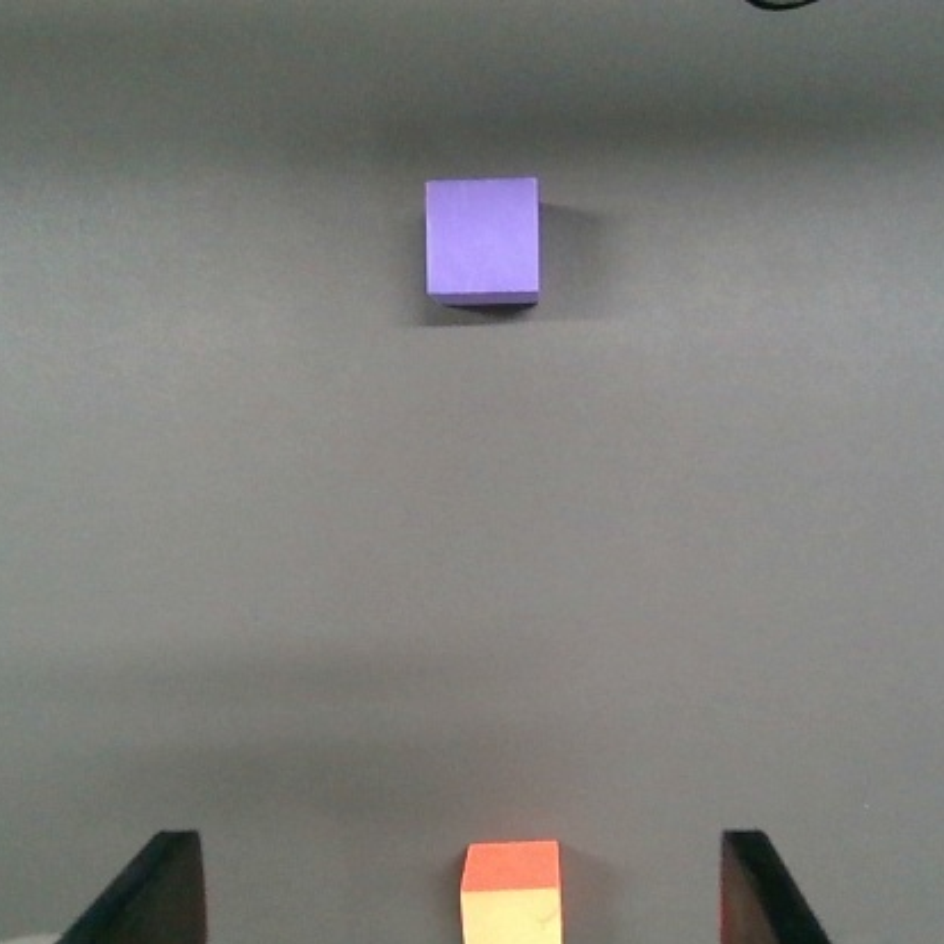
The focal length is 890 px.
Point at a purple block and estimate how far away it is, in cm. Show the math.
Position in the image: (479, 217)
Endpoints: (483, 181), (483, 304)
Size in pixels = 304 − 181 = 123 px
Actual size ≈ 6.5 cm
Distance from the camera = focal length × actual size ÷ size in pixels = 890 × 6.5 ÷ 123 = 47.0 cm
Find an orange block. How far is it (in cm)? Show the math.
Position in the image: (509, 879)
Endpoints: (461, 912), (559, 912)
Size in pixels = 559 − 461 = 98 px
Actual size ≈ 6.1 cm
Distance from the camera = focal length × actual size ÷ size in pixels = 890 × 6.1 ÷ 98 = 55.4 cm
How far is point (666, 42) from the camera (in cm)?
51.2
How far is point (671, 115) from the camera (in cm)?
51.8
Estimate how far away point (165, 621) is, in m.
0.585
